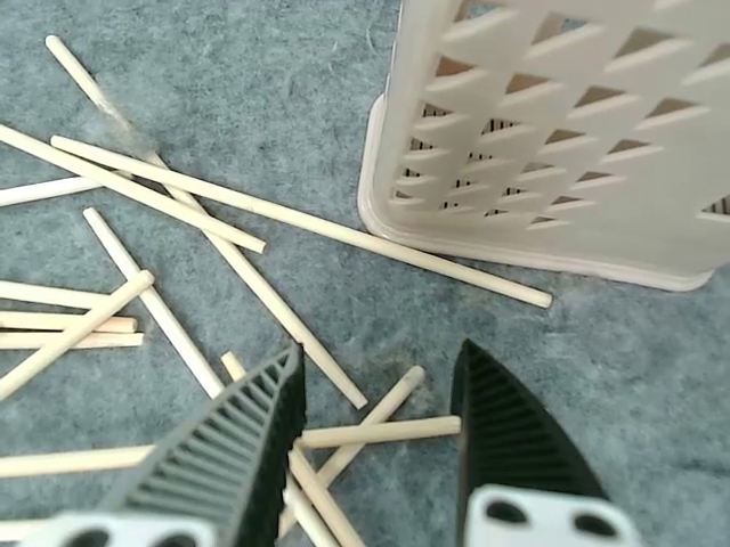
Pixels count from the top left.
In this picture, how far from the camera is the point at (691, 109)? (Unit: centimeters) No need to be exact. Answer in JSON.
=> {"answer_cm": 11}
Measure the point at (114, 349) to the point at (64, 383), straight line. (Unit: centimeters) No need to be exact. Answer in JSON.
=> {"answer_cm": 2}
What's the distance to the point at (64, 383) from the camera position? (Unit: centimeters) No need to be exact. Answer in JSON.
=> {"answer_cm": 19}
Which is at less depth: the point at (526, 258) or the point at (396, 527)? Answer in JSON.
=> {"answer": "point at (396, 527)"}
Let me check the distance from the point at (691, 109) to the point at (649, 455). (Unit: centimeters) No need to be exact. Answer in JSON.
=> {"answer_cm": 13}
